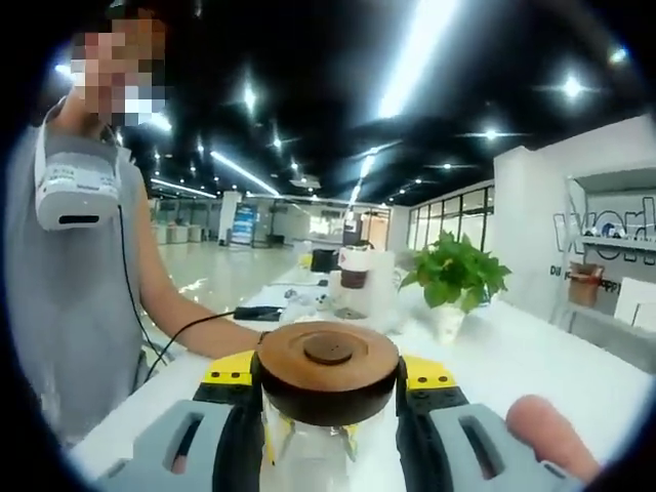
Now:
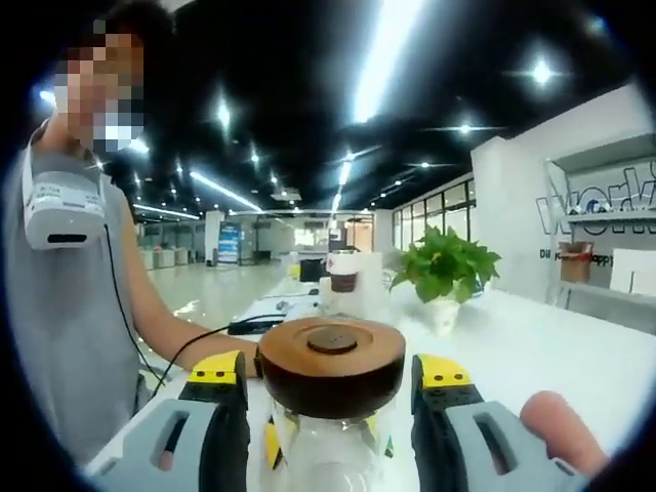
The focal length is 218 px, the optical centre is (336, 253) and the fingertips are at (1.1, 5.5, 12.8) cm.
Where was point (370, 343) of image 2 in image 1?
[365, 355]
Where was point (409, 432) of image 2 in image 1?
[394, 433]
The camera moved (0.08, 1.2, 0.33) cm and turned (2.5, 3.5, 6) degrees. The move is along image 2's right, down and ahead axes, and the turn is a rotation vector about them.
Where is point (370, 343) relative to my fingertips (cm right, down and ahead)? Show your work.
In image 1: (365, 355)
Lens distortion: too large to triangulate
Depth by eye ≈ 10.6 cm
Right of the camera ≈ 1.8 cm
Down from the camera ≈ 4.8 cm
From the fingertips = (right, down, depth) - fingertips = (1.8, 4.8, 10.6) - (1.1, 5.5, 12.8) = (0.7, -0.7, -2.2) cm
Between the fingers? yes
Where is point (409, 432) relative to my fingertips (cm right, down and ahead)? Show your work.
In image 1: (394, 433)
Lens distortion: too large to triangulate
Depth by eye ≈ 19.4 cm
Right of the camera ≈ 9.2 cm
Down from the camera ≈ 22.8 cm
From the fingertips = (right, down, depth) - fingertips = (9.2, 22.8, 19.4) - (1.1, 5.5, 12.8) = (8.1, 17.3, 6.6) cm
Between the fingers? no
